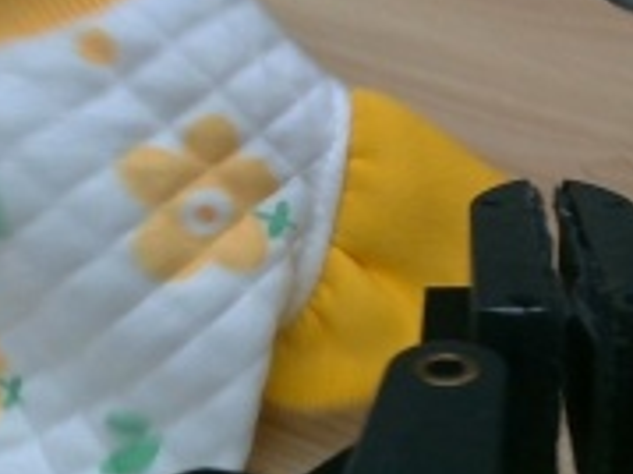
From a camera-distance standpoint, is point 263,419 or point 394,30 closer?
point 263,419

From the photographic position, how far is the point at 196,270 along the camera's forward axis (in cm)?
13.9

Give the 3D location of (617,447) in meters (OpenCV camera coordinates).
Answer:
(0.030, 0.021, 0.074)

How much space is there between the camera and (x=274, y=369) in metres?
0.152

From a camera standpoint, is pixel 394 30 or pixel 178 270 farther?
pixel 394 30

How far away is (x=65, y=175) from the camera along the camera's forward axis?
142 millimetres

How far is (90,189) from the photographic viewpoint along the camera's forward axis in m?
0.142

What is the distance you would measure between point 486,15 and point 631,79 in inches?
2.09

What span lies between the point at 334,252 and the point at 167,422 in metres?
0.041

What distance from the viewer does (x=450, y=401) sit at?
0.217ft

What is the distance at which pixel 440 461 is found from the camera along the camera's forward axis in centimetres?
5.9

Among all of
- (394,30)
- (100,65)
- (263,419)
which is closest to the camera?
(100,65)

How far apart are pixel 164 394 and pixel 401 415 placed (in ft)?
0.249

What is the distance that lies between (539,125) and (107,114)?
0.421 ft

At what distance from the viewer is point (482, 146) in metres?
0.209

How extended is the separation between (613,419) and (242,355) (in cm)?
6.7

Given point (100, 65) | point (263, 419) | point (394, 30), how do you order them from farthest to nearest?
point (394, 30), point (263, 419), point (100, 65)

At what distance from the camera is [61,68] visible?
12.2cm

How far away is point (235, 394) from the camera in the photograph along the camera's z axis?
0.132 m

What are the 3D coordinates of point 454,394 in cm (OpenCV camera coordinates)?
(1.2, 1.4, 6.7)

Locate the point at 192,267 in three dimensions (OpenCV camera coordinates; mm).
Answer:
(-20, 5, 139)

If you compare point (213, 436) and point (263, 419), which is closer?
point (213, 436)

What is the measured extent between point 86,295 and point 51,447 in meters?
0.029
